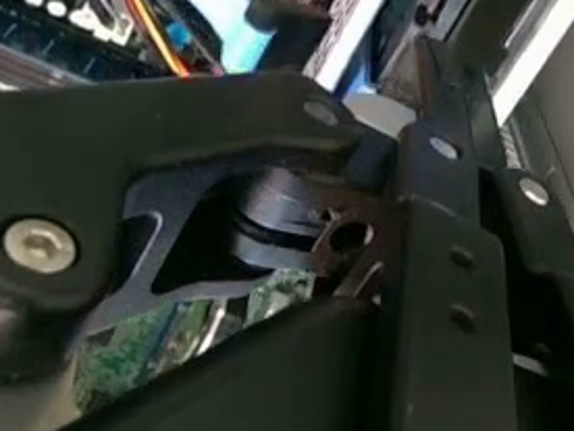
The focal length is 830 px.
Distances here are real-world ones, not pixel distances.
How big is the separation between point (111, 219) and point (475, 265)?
0.131 ft

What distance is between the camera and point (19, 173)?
0.080m

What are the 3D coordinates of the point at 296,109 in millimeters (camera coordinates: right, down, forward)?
(1, -14, 111)

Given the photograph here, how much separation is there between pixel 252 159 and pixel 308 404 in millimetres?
36

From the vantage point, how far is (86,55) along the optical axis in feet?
1.063

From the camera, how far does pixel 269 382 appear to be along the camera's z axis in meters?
0.077

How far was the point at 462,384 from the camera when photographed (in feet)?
0.245

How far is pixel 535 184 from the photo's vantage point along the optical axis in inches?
4.92

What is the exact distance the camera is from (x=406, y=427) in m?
0.068

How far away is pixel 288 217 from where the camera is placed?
0.112 meters

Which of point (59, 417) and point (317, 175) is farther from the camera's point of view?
point (317, 175)

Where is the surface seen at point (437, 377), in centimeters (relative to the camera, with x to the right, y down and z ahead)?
(1.4, 1.5, 7.4)

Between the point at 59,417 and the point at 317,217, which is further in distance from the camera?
the point at 317,217

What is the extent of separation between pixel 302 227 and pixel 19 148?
4.3 cm

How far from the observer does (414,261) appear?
3.47 inches

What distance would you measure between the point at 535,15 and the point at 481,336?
4.67 inches

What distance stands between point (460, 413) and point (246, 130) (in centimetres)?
4.6

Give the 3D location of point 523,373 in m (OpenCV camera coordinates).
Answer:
(0.027, 0.018, 0.093)

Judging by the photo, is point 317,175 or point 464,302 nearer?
point 464,302

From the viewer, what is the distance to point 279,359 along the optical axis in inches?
3.14

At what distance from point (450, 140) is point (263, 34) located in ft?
0.110
